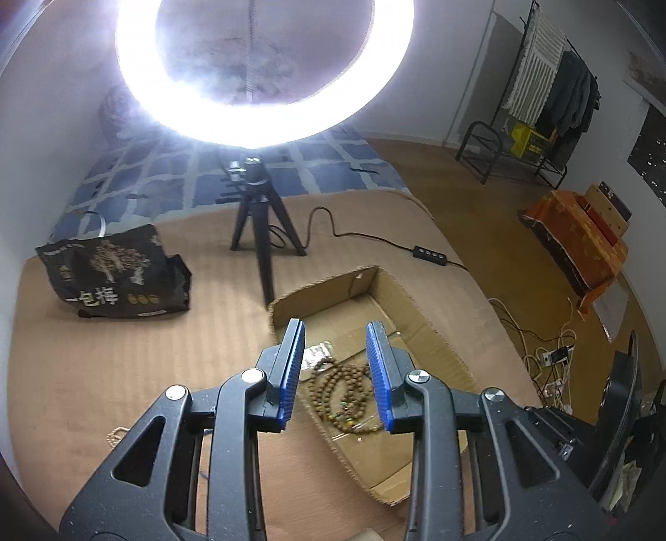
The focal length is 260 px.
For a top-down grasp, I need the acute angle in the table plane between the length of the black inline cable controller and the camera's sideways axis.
14 deg.

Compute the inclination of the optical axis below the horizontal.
50 deg.

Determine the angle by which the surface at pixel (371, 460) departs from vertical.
88 deg.

